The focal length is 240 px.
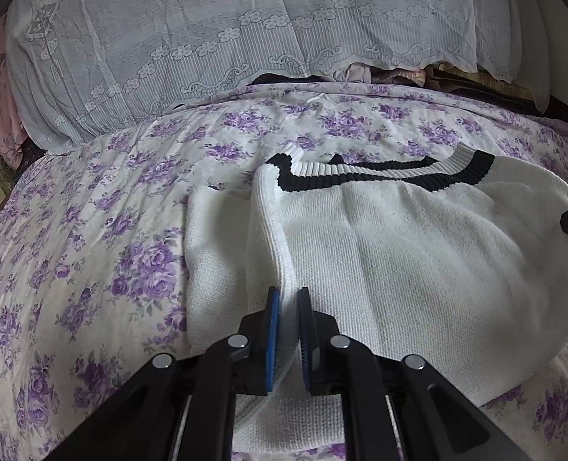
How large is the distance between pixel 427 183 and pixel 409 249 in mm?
97

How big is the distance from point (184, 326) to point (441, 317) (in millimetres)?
150

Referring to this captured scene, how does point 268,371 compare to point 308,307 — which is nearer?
point 268,371

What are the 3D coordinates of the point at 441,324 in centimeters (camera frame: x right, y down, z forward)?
(8.5, 5.0, 10.3)

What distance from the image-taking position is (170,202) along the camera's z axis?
0.211 m

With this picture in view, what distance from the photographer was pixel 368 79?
1.550ft

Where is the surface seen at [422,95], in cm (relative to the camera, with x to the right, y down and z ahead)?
(25.5, -25.3, 34.3)

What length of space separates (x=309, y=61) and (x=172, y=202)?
0.472m

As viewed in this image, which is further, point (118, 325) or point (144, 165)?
point (144, 165)

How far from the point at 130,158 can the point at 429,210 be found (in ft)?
1.349

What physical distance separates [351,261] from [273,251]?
0.045 metres

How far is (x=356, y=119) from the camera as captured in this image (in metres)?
0.334

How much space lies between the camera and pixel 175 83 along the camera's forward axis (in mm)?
475

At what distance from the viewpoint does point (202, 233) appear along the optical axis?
6.91 inches

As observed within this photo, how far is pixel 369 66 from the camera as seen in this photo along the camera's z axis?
454 mm

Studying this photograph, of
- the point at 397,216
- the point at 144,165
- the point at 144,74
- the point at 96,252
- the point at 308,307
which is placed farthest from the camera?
the point at 144,74

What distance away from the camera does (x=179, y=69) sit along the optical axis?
1.480 feet

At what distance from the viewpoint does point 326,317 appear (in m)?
0.095

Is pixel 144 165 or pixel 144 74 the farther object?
pixel 144 74

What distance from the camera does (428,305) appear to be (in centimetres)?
11.0

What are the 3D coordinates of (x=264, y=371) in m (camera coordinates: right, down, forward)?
(-0.006, 0.046, 0.069)

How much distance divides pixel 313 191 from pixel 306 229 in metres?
0.042

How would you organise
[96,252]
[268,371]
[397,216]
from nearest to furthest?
[268,371]
[397,216]
[96,252]
